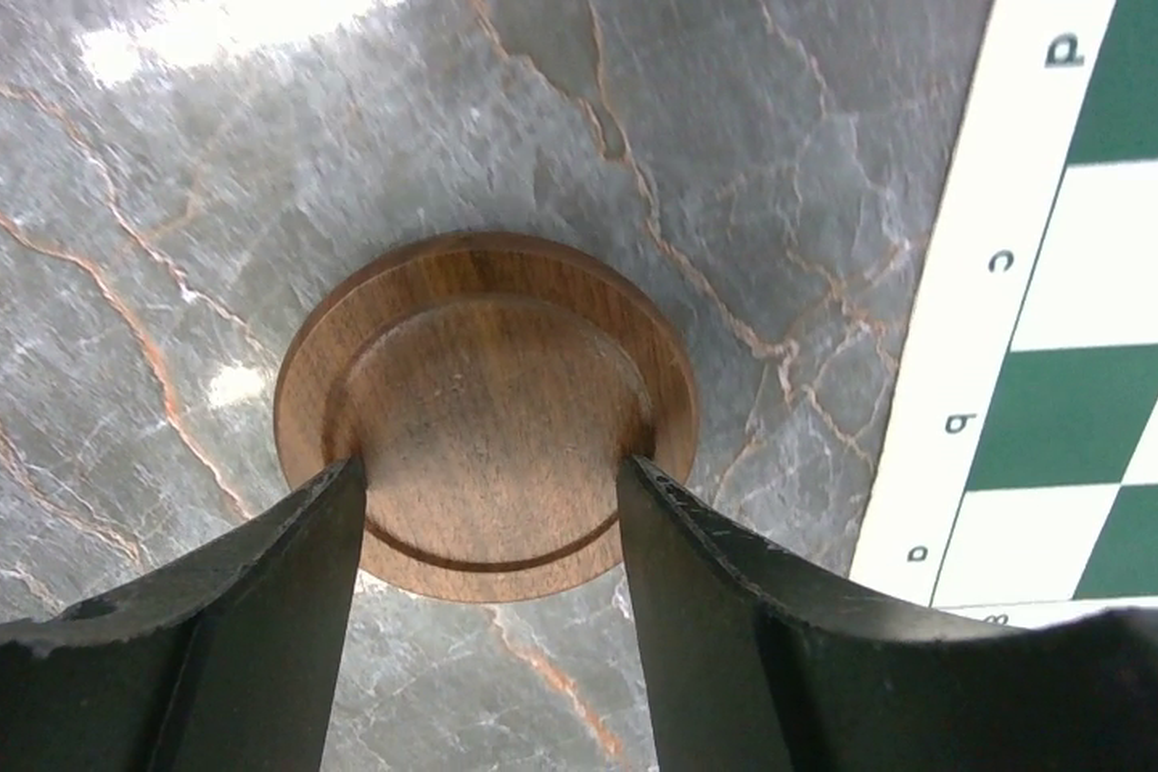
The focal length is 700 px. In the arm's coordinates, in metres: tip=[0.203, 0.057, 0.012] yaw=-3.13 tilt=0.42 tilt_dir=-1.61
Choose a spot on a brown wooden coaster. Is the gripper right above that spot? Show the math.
Brown wooden coaster: pixel (484, 369)
Going straight down, the gripper lands at: (489, 474)
Error right in the image ≈ -0.001 m
Error up in the image ≈ 0.026 m
Image right, in the arm's axes = (cos(yaw), sin(yaw)) = (cos(-3.13), sin(-3.13)) = (-1.000, -0.012)
Image up, in the arm's axes = (-sin(yaw), cos(yaw)) = (0.012, -1.000)
Move = error right × image right + error up × image up = -0.001 × (-1.000, -0.012) + 0.026 × (0.012, -1.000) = (0.001, -0.026) m
Target = tip + move = (0.203, 0.057) + (0.001, -0.026) = (0.204, 0.031) m
Length of the move = √(0.001² + (-0.026)²) = 0.026 m
Lined up (within 0.02 m)? 0.026 ≥ 0.02, so no
